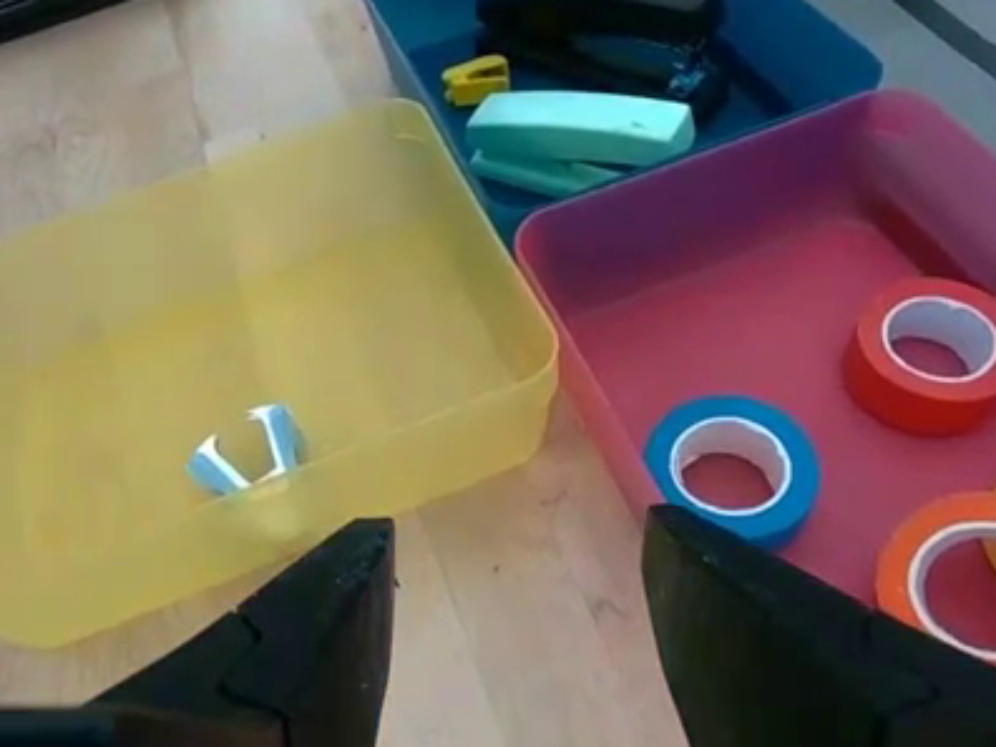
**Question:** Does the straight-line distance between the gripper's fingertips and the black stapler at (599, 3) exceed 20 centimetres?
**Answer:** yes

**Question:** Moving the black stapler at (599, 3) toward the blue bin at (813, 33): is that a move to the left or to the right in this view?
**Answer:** right

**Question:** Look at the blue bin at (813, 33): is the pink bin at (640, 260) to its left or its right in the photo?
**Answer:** left

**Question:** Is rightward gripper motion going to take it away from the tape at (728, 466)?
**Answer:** no

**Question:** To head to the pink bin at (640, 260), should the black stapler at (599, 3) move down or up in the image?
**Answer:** down

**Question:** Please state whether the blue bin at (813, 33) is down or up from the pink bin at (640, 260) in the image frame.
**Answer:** up

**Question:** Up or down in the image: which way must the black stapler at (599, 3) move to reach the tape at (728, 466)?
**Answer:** down

